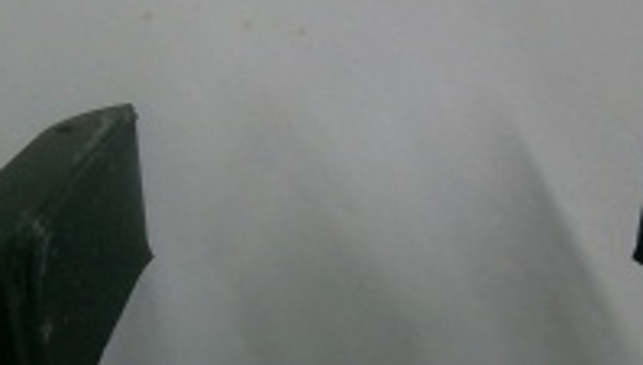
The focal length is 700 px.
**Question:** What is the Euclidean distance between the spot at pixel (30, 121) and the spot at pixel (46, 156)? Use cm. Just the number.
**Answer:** 5.4

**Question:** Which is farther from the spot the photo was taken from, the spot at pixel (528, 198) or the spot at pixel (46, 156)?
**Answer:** spot at pixel (528, 198)

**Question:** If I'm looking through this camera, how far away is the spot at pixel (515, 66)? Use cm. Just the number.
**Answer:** 13.0

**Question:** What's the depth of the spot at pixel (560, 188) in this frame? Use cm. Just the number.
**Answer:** 12.5

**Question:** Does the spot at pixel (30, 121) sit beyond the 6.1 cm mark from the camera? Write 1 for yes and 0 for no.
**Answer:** 1

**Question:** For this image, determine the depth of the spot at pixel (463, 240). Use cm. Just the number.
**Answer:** 12.3

